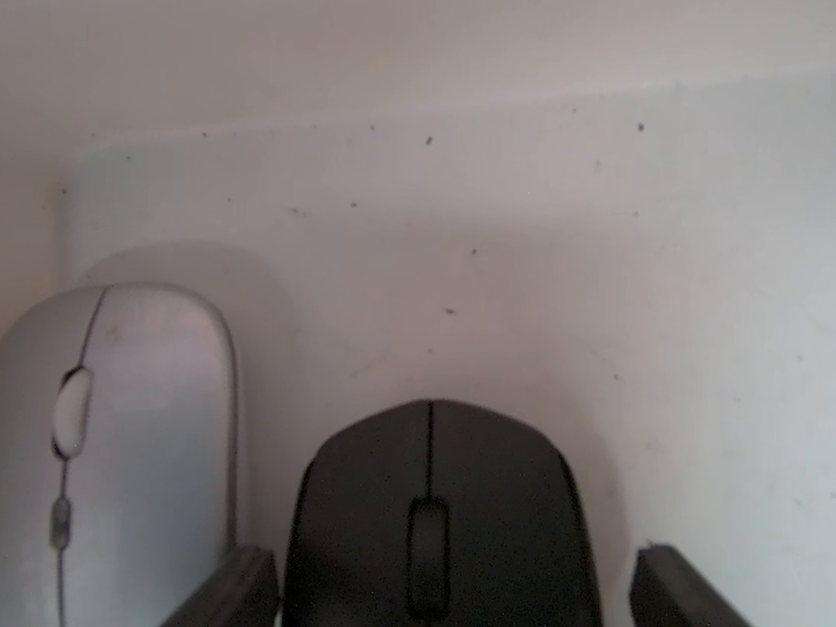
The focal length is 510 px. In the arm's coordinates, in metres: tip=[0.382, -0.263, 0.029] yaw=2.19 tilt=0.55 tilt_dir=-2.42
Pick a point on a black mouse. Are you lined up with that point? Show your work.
Black mouse: pixel (443, 622)
Going straight down, the gripper lands at: (446, 577)
Offset right in the picture ≈ 0.000 m
Offset up in the picture ≈ -0.001 m
Picture right, in the arm's axes = (cos(yaw), sin(yaw)) = (cos(2.19), sin(2.19)) = (-0.580, 0.814)
Picture up, in the arm's axes = (-sin(yaw), cos(yaw)) = (-0.814, -0.580)
Move = offset right × picture right + offset up × picture up = 0.000 × (-0.580, 0.814) + (-0.001) × (-0.814, -0.580) = (0.001, 0.001) m
Goal = tip + move = (0.382, -0.263) + (0.001, 0.001) = (0.383, -0.262) m
Distance to move = √(0.001² + 0.001²) = 0.001 m
Lined up (within 0.02 m)? 0.001 < 0.02, so yes
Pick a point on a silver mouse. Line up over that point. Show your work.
Silver mouse: pixel (103, 434)
Going straight down, the gripper lands at: (446, 577)
Offset right in the picture ≈ -0.063 m
Offset up in the picture ≈ 0.025 m
Picture right, in the arm's axes = (cos(yaw), sin(yaw)) = (cos(2.19), sin(2.19)) = (-0.580, 0.814)
Picture up, in the arm's axes = (-sin(yaw), cos(yaw)) = (-0.814, -0.580)
Move = offset right × picture right + offset up × picture up = -0.063 × (-0.580, 0.814) + 0.025 × (-0.814, -0.580) = (0.016, -0.066) m
Goal = tip + move = (0.382, -0.263) + (0.016, -0.066) = (0.398, -0.329) m
Distance to move = √(0.016² + (-0.066)²) = 0.068 m
Lined up before the move (within 0.02 m)? 0.068 ≥ 0.02, so no
